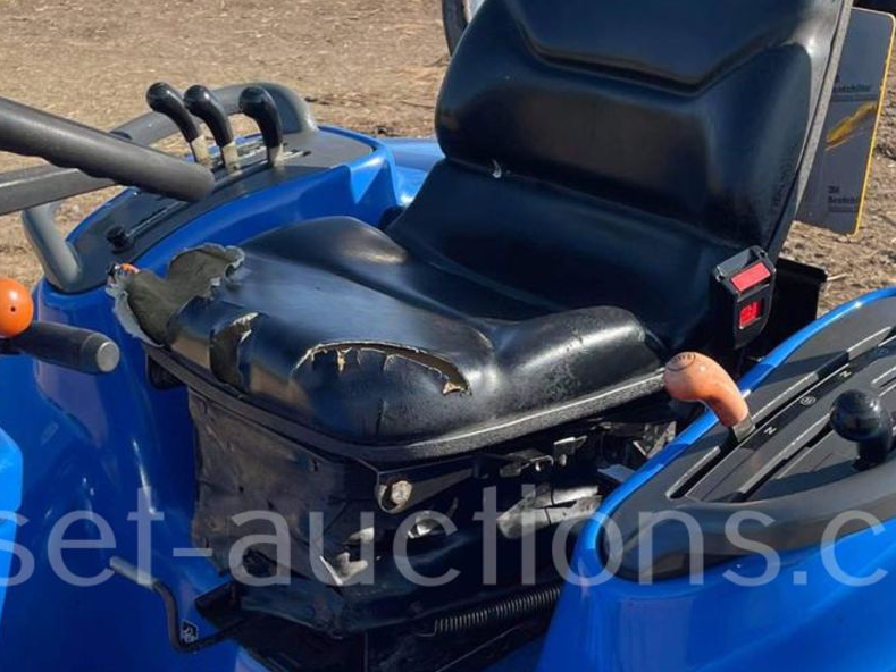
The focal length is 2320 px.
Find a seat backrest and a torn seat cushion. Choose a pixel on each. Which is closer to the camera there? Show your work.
Seat backrest: pixel (660, 56), depth ≈ 202.8 cm
Torn seat cushion: pixel (382, 335), depth ≈ 183.6 cm
Comparison: 183.6 < 202.8
Answer: torn seat cushion
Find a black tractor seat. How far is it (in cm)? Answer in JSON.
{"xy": [545, 186], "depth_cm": 215.7}
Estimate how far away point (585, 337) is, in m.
1.857
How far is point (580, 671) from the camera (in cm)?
158.7
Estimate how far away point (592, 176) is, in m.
2.107
